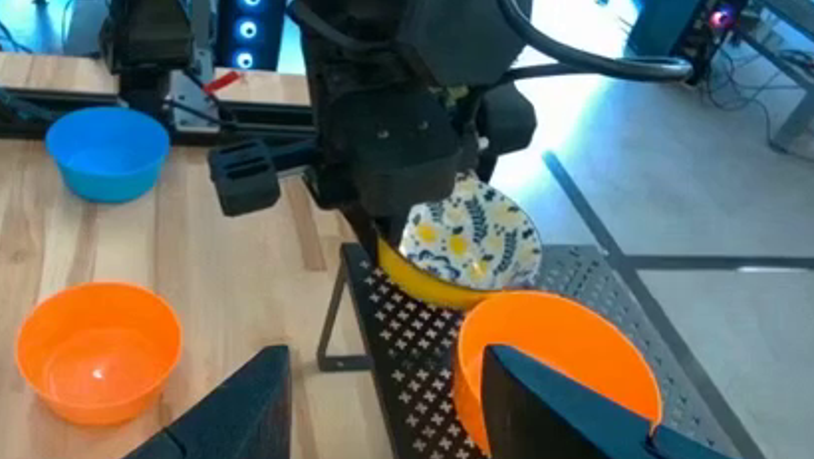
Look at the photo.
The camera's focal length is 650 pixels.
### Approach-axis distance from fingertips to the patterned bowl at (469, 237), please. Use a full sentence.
Measured along the approach axis, the fingertips are short of the patterned bowl by 350mm.

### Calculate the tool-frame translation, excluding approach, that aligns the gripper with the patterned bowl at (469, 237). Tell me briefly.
Move the gripper 82mm to the right and 86mm down.

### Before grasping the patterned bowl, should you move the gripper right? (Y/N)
Y

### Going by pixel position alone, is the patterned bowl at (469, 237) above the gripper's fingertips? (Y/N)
Y.

